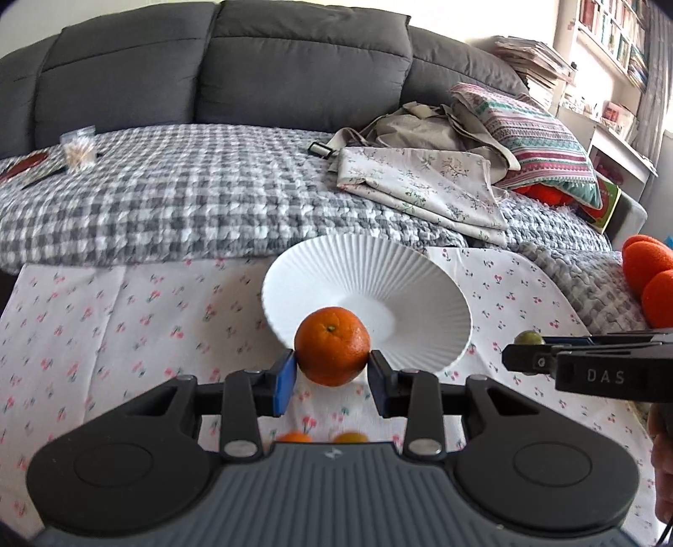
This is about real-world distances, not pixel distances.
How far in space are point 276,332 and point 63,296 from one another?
289 millimetres

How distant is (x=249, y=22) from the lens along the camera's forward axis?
645 mm

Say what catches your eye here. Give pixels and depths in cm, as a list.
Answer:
- striped cushion (534, 139): 56.2 cm
- grey checked blanket (189, 202): 37.3 cm
- cherry-print cloth (125, 320): 28.3 cm

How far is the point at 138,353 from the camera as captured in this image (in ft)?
0.84

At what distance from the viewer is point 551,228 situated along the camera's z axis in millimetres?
555

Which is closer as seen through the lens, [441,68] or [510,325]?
[510,325]

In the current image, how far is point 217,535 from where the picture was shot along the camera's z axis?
3.6 cm

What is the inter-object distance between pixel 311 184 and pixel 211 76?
0.56 m

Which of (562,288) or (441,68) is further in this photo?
(441,68)

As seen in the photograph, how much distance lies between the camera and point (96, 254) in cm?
32.3

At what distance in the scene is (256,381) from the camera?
0.10m

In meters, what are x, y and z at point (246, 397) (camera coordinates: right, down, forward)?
(-0.024, 0.032, 0.082)

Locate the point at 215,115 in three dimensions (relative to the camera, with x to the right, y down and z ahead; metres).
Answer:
(-0.315, -0.452, 0.717)

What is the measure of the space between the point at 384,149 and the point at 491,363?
46.1 centimetres

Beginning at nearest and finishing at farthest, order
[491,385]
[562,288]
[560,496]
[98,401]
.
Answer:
1. [560,496]
2. [491,385]
3. [98,401]
4. [562,288]

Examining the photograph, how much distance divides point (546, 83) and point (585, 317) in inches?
44.49

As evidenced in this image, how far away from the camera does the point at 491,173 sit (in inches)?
22.70

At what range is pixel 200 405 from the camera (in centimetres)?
8.7
